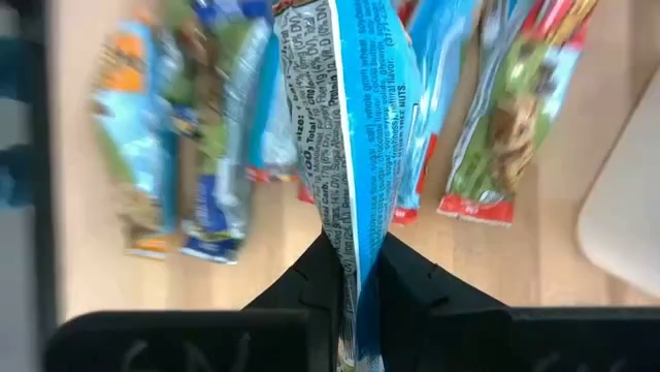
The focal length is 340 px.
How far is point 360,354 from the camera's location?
0.266 ft

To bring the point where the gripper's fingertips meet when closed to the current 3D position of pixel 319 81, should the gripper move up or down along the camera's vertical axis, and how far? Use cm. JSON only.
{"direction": "up", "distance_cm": 4.0}

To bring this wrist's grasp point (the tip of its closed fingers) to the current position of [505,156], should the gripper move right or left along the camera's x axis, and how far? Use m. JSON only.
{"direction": "right", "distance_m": 0.072}

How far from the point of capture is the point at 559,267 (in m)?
0.17

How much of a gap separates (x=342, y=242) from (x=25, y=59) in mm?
243

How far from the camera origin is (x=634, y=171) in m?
0.16

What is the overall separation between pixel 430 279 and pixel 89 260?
0.21 m

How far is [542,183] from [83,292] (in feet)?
0.87

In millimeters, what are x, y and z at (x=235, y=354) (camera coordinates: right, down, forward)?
(-10, 19, 36)

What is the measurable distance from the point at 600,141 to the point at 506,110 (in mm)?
58

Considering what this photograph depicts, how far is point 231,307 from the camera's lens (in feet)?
0.61

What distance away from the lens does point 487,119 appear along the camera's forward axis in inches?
6.04

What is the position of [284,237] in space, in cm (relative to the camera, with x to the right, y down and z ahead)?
(-2.4, 2.9, 18.4)

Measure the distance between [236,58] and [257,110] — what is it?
0.03 m

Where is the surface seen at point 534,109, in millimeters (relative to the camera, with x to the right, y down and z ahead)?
(93, -33, 150)

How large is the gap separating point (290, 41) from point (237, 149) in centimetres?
10.0

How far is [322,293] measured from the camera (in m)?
0.06

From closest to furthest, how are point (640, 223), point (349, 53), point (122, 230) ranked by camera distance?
point (349, 53) → point (640, 223) → point (122, 230)

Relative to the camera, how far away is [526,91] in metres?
0.15

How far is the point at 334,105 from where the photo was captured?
0.229ft

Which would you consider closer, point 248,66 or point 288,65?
point 288,65

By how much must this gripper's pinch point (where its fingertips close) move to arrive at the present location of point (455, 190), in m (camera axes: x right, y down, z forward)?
(0.051, -0.015, 0.054)

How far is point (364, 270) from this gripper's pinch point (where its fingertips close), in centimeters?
3.2

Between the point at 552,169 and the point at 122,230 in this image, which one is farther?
the point at 122,230

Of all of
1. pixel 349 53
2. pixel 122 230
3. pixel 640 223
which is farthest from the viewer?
pixel 122 230

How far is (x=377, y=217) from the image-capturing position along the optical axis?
0.252ft

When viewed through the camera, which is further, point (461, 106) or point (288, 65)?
point (461, 106)
